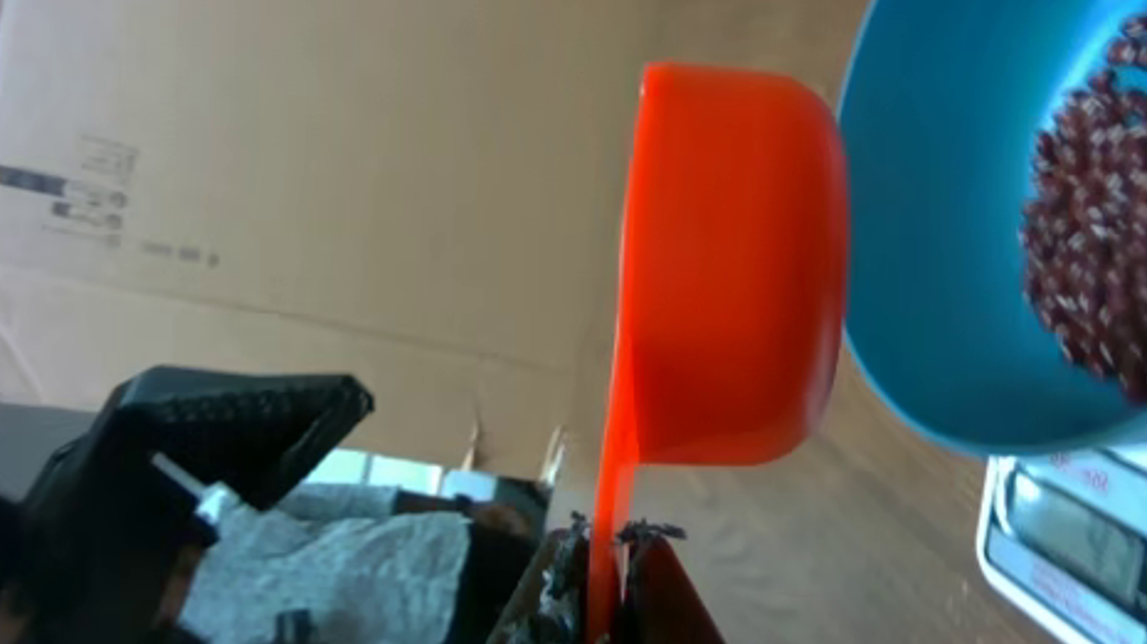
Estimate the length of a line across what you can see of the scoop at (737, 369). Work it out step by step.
Actual size ~ 2.8 cm
Edges: (614, 357), (830, 379)
Size in pixels = sqrt((830 - 614)**2 + (379 - 357)**2) = 217 px
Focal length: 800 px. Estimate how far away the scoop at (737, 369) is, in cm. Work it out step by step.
Depth = focal length * actual size / size in pixels = 800 * 2.8 / 217 = 10.3 cm
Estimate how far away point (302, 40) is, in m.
0.867
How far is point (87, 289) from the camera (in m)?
0.879
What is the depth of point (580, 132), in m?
0.968
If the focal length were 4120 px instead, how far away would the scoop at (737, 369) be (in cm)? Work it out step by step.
Depth = focal length * actual size / size in pixels = 4120 * 2.8 / 217 = 53.2 cm
